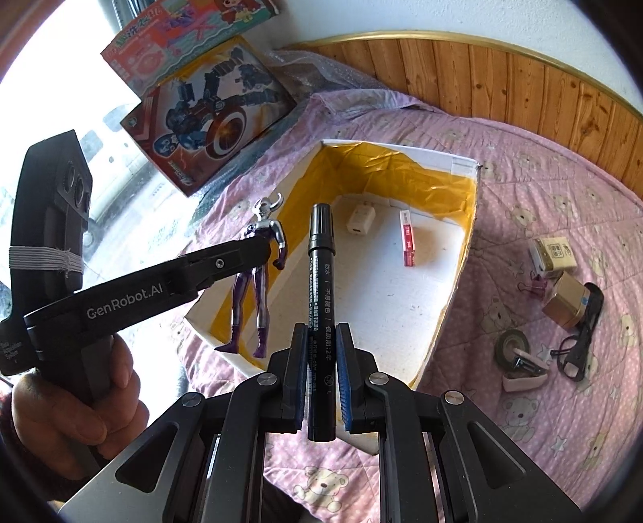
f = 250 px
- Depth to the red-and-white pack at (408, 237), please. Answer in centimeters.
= 30
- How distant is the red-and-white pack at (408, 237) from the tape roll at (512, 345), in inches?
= 7
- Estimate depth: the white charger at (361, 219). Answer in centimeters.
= 36
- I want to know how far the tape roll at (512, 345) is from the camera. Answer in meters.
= 0.21
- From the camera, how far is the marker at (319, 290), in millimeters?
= 127
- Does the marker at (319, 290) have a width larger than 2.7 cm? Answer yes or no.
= No.
